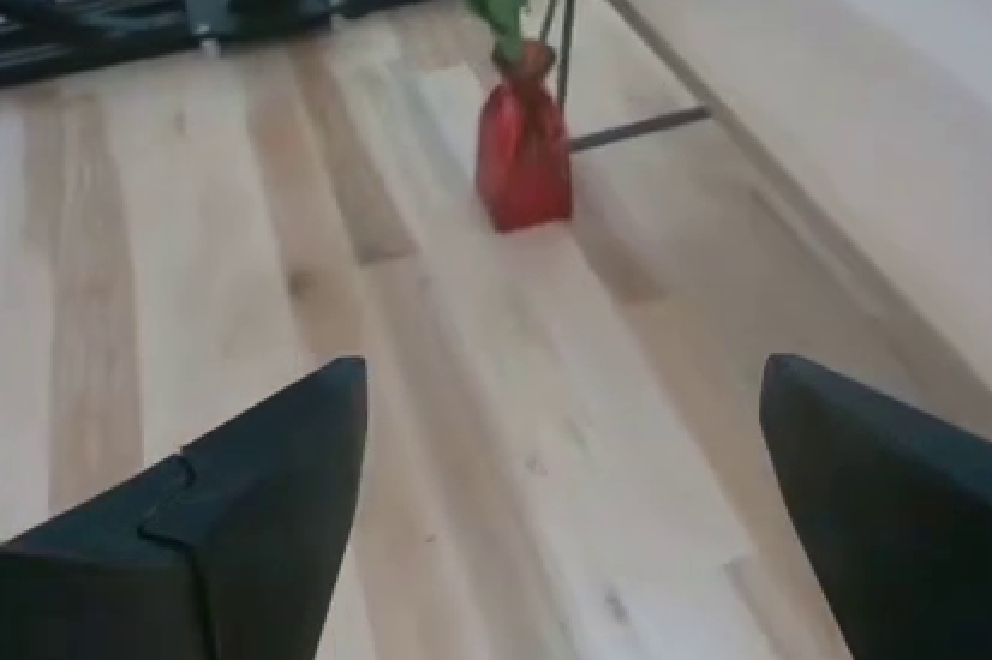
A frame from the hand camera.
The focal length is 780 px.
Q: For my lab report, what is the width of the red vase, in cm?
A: 5.2 centimeters.
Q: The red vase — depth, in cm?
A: 46.0 centimeters.
